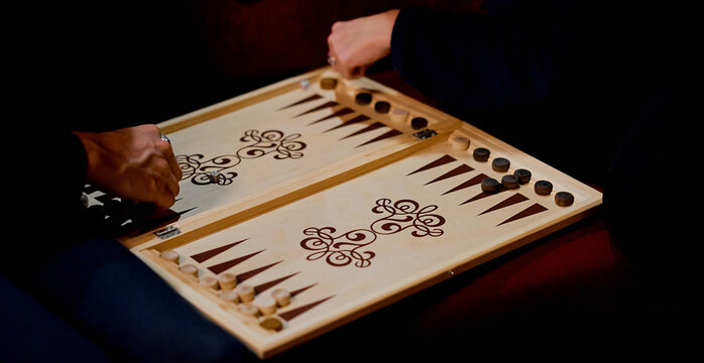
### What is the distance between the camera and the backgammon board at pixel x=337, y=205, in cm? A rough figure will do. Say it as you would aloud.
One hundred eight centimetres.

